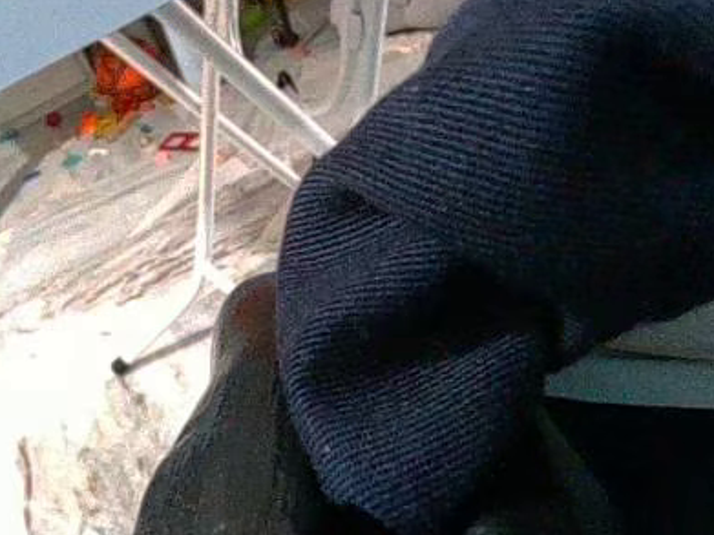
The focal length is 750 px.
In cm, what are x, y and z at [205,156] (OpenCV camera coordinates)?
(-21.4, -15.8, 104.8)

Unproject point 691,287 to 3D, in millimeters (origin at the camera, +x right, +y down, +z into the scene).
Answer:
(28, 2, 65)

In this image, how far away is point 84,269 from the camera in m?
1.472

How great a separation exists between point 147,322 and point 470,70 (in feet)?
4.258

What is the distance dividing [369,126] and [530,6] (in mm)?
16

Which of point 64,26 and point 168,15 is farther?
point 168,15

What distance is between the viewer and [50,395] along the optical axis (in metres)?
1.217

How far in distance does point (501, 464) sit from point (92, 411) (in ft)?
3.953

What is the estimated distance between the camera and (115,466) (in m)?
1.069

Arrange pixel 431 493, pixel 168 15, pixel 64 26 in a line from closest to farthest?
pixel 431 493
pixel 64 26
pixel 168 15

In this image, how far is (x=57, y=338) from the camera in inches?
52.27

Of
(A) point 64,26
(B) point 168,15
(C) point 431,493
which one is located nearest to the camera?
(C) point 431,493

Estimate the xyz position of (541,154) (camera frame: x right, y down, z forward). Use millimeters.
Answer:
(14, -9, 59)

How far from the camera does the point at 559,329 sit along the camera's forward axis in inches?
2.58

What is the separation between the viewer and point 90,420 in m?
1.148

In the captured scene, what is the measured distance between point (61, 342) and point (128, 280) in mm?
173

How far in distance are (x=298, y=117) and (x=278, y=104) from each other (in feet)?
0.078

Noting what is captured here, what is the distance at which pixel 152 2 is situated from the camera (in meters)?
0.370

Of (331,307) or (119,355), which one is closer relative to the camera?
(331,307)

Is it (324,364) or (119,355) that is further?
(119,355)

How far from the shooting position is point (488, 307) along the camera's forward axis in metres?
0.064

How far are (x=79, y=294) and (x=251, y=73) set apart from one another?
911 millimetres

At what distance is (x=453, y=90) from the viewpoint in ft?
0.202
